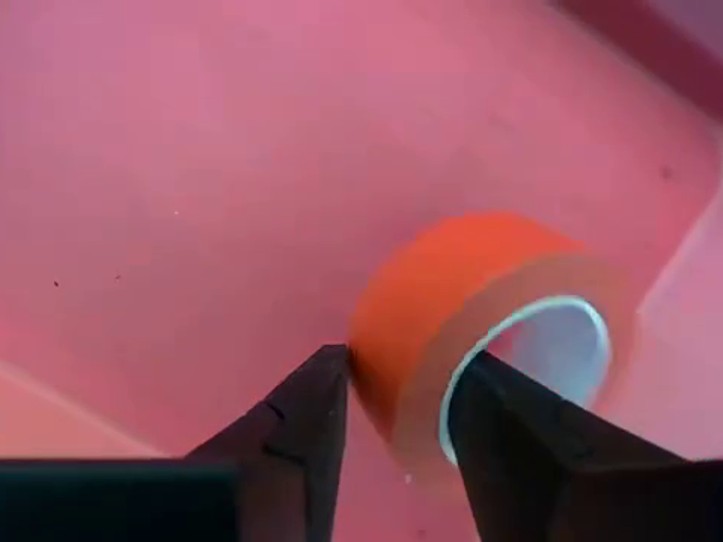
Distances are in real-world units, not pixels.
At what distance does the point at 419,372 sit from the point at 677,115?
114mm

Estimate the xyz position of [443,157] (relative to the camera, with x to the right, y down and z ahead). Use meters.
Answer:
(0.023, -0.032, 0.139)

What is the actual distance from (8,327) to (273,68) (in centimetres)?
10.3

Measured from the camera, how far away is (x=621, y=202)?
14.4cm

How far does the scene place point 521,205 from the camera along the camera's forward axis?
0.14 m

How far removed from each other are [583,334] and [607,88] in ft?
0.25

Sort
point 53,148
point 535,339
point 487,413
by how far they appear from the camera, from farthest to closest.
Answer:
point 53,148, point 535,339, point 487,413

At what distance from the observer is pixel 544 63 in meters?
0.14

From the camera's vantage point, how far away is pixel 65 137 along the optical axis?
0.13m

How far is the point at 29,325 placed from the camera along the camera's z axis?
0.13 metres

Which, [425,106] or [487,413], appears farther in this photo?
[425,106]

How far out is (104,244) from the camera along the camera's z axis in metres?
0.13

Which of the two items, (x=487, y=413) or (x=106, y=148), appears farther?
(x=106, y=148)

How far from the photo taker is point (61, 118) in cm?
12.9

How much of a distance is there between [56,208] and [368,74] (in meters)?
0.09

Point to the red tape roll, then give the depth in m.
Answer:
(466, 325), 0.090 m

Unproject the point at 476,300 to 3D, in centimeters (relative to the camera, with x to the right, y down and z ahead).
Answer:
(2.1, 0.5, 9.0)

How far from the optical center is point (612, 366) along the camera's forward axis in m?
0.12
